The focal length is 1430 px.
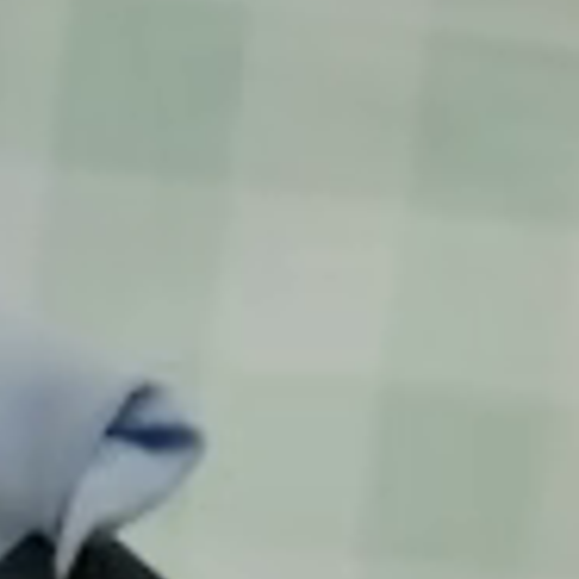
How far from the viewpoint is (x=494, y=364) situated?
358mm

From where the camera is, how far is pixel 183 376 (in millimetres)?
339

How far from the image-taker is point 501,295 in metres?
0.36

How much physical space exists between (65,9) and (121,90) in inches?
0.90

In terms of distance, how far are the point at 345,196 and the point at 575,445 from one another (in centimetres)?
8.3

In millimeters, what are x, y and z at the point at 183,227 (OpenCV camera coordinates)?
(-25, -15, 338)

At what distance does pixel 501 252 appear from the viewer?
0.36 meters

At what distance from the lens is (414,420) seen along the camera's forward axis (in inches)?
13.91

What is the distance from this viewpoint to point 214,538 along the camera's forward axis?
342mm

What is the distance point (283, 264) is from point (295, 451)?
0.04 m

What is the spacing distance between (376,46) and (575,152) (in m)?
0.06

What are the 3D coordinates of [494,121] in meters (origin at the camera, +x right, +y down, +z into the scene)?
(0.048, -0.040, 0.355)

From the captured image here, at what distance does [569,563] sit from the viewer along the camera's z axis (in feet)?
1.20

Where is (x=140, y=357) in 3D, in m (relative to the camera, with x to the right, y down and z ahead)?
(-0.035, 0.016, 0.336)

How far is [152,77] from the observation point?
33.4 cm

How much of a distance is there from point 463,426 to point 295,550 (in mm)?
51

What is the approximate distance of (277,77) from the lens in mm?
342
